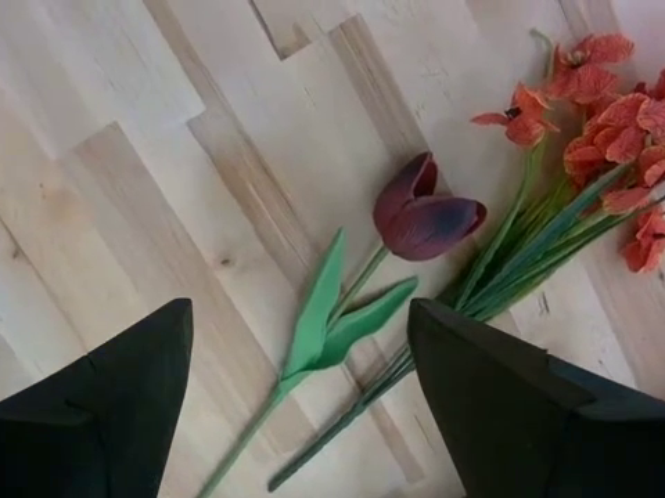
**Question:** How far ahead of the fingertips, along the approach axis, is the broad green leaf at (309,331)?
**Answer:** approx. 11.5 cm

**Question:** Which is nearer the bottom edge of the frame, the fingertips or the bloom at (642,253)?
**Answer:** the fingertips

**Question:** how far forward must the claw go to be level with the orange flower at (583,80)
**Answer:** approx. 11.3 cm

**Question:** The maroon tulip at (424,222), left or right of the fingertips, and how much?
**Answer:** 6.2 cm to the right

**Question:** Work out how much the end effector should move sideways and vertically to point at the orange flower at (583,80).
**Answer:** 12.8 cm to the right, then 5.4 cm up

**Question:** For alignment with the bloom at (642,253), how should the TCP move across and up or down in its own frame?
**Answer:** 18.0 cm to the right, then 2.8 cm down

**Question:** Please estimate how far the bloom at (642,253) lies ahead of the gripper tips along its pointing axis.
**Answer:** approx. 11.5 cm

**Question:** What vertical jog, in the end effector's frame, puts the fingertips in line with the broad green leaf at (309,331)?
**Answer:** 7.4 cm down

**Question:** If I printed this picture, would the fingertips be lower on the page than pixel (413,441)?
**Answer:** no

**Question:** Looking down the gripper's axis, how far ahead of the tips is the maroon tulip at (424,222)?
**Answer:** approx. 10.2 cm

